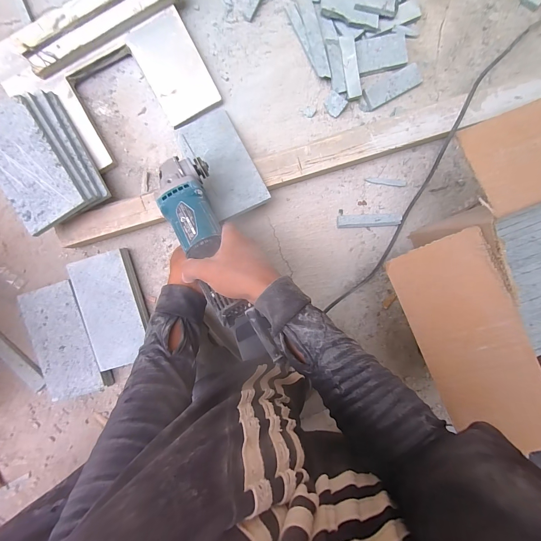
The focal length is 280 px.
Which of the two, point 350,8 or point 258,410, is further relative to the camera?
point 350,8

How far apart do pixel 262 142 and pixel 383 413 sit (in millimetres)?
459

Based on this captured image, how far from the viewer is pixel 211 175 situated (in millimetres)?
457

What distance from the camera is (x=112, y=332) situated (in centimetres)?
48.9

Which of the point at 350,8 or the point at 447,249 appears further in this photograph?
the point at 350,8

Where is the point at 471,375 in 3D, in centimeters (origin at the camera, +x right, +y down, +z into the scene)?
(23.8, 12.4, 32.7)

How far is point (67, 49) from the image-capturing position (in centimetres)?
45.1

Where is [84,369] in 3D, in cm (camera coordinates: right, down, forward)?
(-32.9, 17.5, 49.1)

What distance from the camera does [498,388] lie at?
31.9cm

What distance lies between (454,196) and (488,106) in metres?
0.15

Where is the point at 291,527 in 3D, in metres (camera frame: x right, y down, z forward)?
(0.010, 0.119, 0.128)

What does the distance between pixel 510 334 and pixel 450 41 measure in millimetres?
513

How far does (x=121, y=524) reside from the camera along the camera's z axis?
0.382 feet

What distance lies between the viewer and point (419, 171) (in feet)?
1.66

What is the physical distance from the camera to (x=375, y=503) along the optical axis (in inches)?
8.19

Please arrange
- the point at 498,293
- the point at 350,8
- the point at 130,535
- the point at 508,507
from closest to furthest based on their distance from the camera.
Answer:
1. the point at 130,535
2. the point at 508,507
3. the point at 498,293
4. the point at 350,8

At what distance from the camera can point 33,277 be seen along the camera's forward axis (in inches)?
20.58

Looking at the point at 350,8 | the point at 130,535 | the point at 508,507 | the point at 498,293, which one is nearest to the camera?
the point at 130,535

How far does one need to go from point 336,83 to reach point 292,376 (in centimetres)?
48.7

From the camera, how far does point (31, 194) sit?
0.43 metres

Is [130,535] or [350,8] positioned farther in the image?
[350,8]

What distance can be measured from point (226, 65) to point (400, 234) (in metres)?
0.44

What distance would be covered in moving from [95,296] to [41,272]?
5.43 inches
